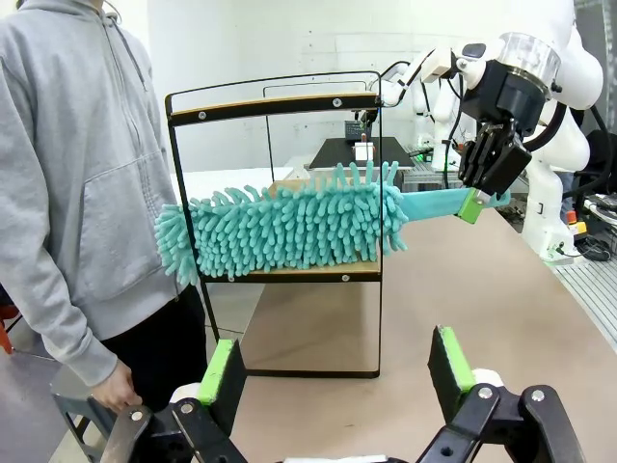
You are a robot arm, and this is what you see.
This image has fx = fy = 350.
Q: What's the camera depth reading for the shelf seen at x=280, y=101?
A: around 301mm
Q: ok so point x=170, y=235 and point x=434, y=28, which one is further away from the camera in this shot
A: point x=434, y=28
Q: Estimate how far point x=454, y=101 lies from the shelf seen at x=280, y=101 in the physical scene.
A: around 1832mm
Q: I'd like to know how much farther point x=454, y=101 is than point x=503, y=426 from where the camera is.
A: around 1703mm
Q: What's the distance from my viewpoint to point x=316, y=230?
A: around 363mm
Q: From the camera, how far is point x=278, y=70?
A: around 3319mm
